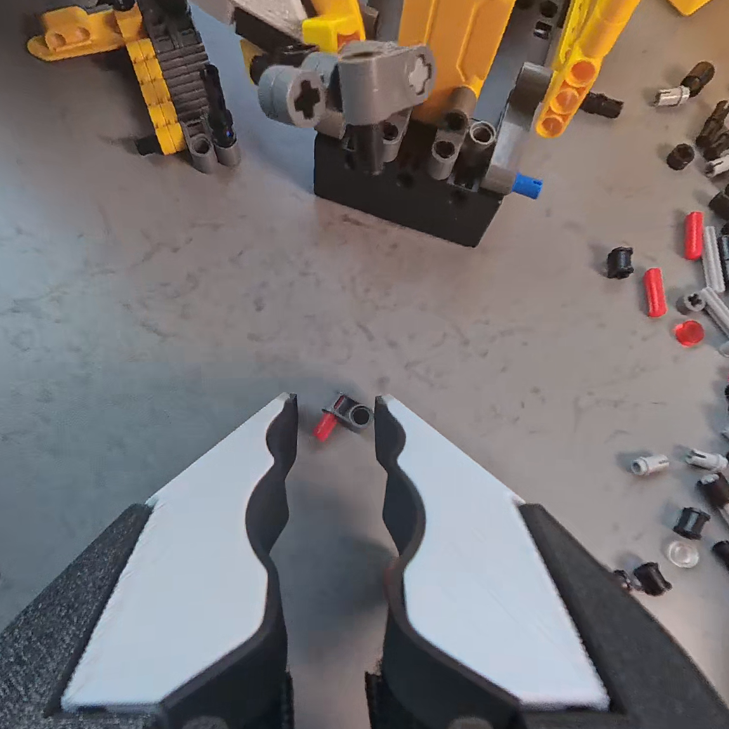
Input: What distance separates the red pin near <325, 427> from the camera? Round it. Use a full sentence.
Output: The red pin near <325, 427> lies at roughly 15 cm from the camera.
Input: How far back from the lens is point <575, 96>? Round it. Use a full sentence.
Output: From the lens, point <575, 96> is about 14 cm away.
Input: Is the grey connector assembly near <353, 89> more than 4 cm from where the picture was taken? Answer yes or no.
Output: yes
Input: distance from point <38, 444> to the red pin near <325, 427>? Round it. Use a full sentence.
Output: The real-world distance between point <38, 444> and the red pin near <325, 427> is approximately 9 cm.
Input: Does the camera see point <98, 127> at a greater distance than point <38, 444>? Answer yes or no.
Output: yes
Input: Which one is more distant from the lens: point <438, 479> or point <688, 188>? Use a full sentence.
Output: From the camera's viewpoint, the farther of point <438, 479> and point <688, 188> is point <688, 188>.
